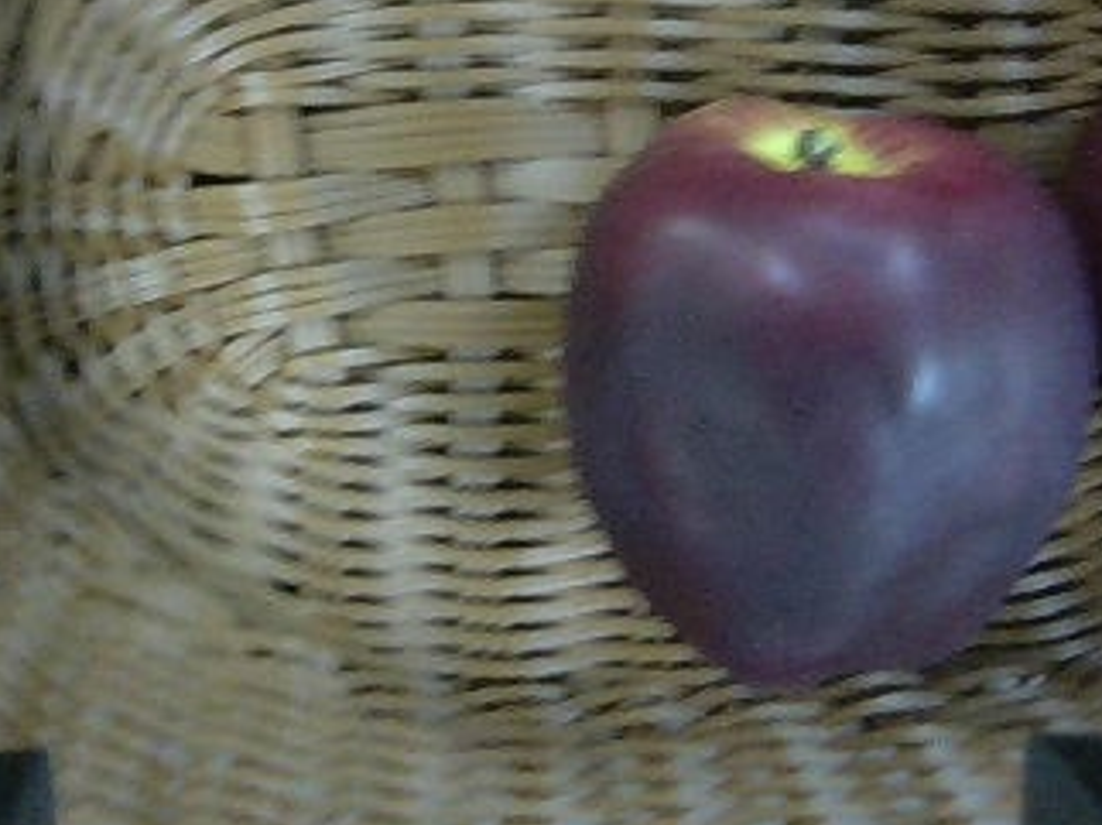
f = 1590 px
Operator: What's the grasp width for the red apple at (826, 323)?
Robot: Something like 7.6 cm.
